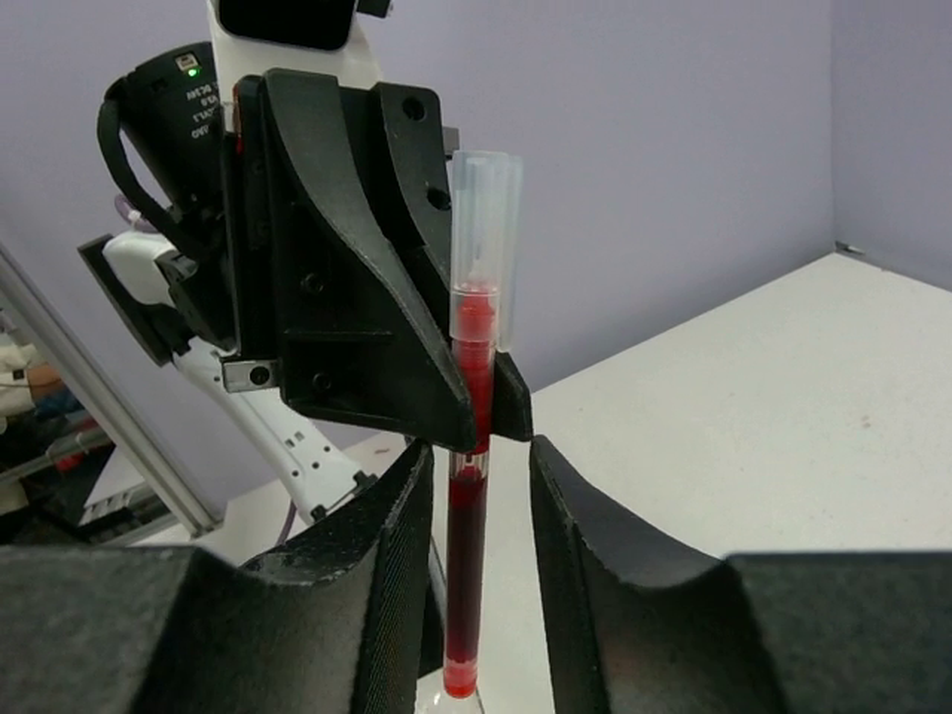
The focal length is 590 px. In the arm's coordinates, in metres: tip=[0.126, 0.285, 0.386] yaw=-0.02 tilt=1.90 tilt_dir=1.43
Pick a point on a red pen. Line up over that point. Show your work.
Red pen: pixel (484, 253)
Going straight down, the gripper lands at: (482, 436)
Error right in the picture ≈ 0.016 m
Error up in the picture ≈ 0.001 m
Picture right, in the arm's axes = (cos(yaw), sin(yaw)) = (cos(-0.02), sin(-0.02)) = (1.000, -0.020)
Picture up, in the arm's axes = (-sin(yaw), cos(yaw)) = (0.020, 1.000)
Move = error right * picture right + error up * picture up = 0.016 * (1.000, -0.020) + 0.001 * (0.020, 1.000) = (0.016, 0.001) m
Goal = tip + move = (0.126, 0.285) + (0.016, 0.001) = (0.142, 0.286) m
Distance to move = sqrt(0.016^2 + 0.001^2) = 0.016 m
Lined up to begin with (within 0.02 m)? 0.016 < 0.02, so yes
